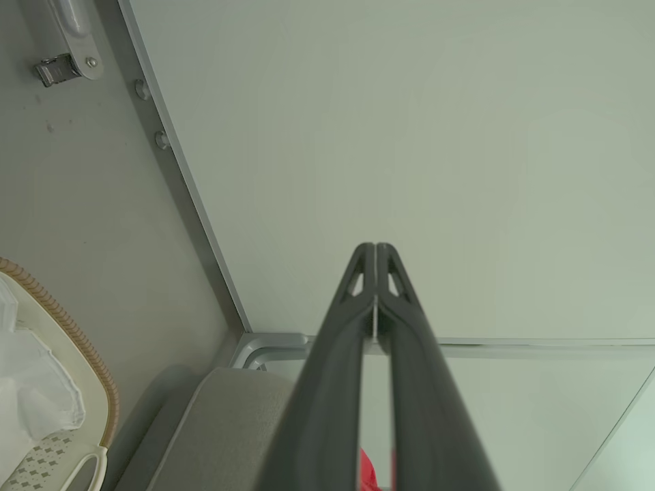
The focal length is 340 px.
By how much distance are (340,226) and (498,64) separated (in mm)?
411

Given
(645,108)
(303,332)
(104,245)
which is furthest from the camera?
(303,332)

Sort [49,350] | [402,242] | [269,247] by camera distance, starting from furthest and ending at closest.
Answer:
[269,247] → [402,242] → [49,350]

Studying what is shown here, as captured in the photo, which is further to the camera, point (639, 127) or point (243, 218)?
point (243, 218)

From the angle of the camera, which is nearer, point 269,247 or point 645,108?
point 645,108

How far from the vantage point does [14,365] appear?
1.337 feet

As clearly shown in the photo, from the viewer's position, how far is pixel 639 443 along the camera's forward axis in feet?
3.263

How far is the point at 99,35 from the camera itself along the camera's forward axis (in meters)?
0.587

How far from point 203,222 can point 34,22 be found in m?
0.422

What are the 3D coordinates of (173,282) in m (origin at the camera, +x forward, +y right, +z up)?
(0.790, -0.340, -0.082)

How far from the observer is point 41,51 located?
1.615 ft

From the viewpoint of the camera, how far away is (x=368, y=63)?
521mm

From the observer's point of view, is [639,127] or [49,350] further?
[639,127]

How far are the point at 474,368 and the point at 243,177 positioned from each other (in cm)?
80.6

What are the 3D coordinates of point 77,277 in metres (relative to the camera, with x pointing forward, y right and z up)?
(0.565, -0.393, -0.050)

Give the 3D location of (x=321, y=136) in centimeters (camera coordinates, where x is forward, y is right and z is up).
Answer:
(60.9, -0.9, 20.1)

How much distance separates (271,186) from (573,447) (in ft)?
4.455

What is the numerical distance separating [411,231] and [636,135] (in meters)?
0.424

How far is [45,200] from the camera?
0.513m

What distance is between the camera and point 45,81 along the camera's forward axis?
0.458 metres

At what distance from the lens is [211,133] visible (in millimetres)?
647

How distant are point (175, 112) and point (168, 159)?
162mm

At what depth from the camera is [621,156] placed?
1.665ft
